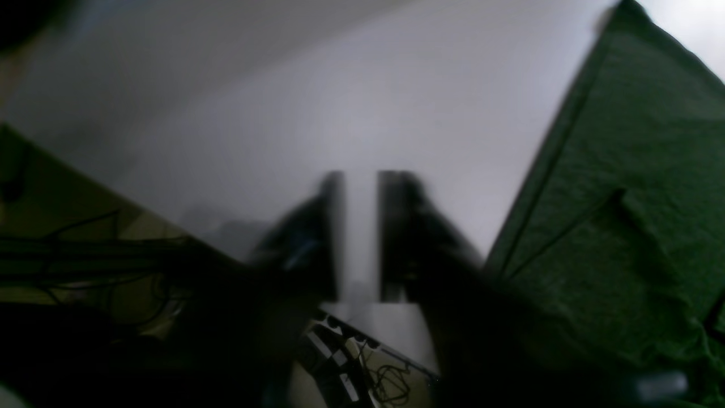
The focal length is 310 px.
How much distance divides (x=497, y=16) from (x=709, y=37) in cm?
20.1

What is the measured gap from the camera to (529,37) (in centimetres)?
26.2

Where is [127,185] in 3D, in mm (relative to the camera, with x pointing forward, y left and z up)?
(215, 169, 16)

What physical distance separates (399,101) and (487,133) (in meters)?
0.075

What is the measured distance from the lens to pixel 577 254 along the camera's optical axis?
0.753ft

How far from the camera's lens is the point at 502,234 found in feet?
0.755

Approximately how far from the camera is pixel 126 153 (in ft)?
0.716

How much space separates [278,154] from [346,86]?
0.075m

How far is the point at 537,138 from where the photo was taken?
0.805 feet

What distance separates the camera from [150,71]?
0.229m

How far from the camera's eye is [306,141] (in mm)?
233

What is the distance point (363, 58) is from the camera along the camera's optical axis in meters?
0.247

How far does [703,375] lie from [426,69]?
1.006ft

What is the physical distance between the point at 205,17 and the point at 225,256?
0.186 m

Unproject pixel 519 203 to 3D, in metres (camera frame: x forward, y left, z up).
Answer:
(0.235, -0.116, 0.003)

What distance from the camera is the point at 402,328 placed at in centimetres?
21.6

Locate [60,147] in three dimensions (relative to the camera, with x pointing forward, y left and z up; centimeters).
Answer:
(21.4, 21.7, 4.2)

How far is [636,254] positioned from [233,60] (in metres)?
0.342
